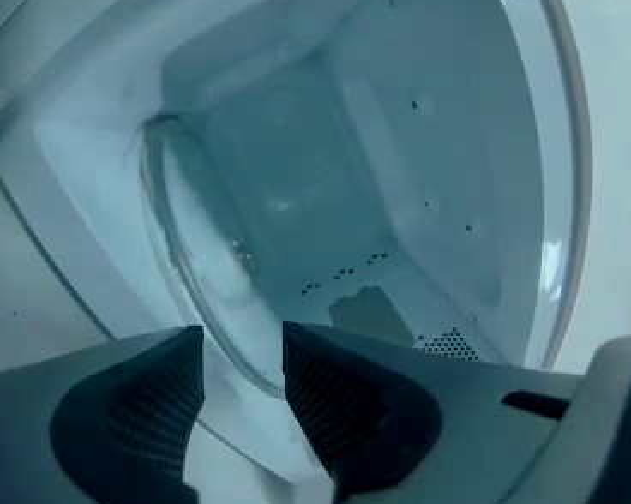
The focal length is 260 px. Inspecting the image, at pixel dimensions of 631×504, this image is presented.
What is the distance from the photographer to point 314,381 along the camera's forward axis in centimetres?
8.7

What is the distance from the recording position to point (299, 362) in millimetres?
94

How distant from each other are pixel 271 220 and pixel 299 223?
3.6cm

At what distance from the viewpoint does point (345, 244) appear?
1.173ft

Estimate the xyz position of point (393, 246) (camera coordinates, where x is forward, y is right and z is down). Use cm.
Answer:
(37.0, 10.7, -0.7)

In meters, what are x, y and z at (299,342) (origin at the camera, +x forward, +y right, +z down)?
(0.091, -0.005, 0.031)

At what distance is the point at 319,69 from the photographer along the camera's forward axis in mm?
254

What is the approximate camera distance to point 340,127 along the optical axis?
0.29m

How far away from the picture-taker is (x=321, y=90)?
0.873 ft

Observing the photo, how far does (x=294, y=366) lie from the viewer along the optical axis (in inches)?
3.88

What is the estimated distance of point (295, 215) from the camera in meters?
0.32

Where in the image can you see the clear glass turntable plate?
(208, 225)
